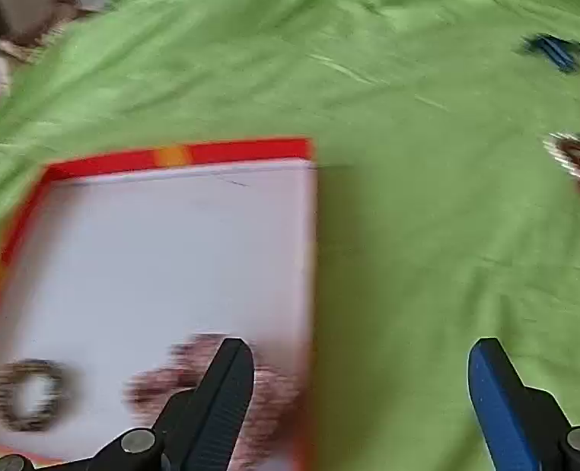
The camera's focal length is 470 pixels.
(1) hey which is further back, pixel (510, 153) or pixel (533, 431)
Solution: pixel (510, 153)
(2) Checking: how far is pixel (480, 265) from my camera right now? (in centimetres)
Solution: around 29.7 cm
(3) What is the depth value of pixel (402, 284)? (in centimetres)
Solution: around 29.9 cm
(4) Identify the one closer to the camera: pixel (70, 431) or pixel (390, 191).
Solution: pixel (70, 431)
